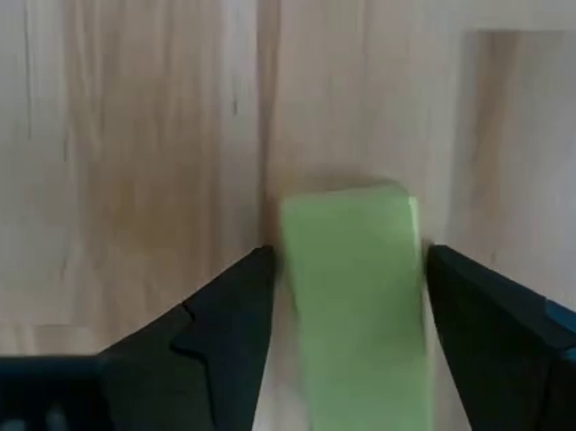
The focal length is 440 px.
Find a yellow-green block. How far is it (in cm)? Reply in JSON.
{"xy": [351, 228], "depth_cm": 9.7}
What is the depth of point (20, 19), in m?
0.10
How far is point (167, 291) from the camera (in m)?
0.11
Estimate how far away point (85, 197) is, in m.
0.11
